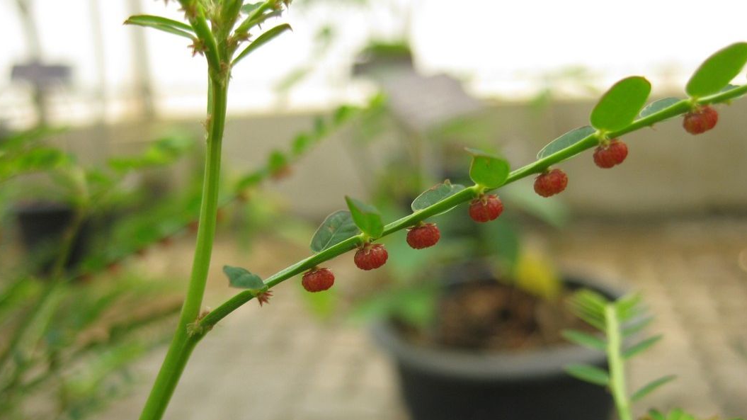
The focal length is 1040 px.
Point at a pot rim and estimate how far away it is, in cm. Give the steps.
Position in the image: (497, 358)
Opposite edges: (379, 346), (602, 353)
Size in the image = sqrt((602 - 379)^2 + (353 - 346)^2) = 223 px
Real size: about 22.0 cm
Depth = focal length * real size / size in the image = 1040 * 22.0 / 223 = 102.6 cm
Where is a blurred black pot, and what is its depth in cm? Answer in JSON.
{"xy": [501, 418], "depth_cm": 103.8}
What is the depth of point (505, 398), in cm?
102.3
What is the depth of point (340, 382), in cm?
155.2
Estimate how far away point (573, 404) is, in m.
1.024
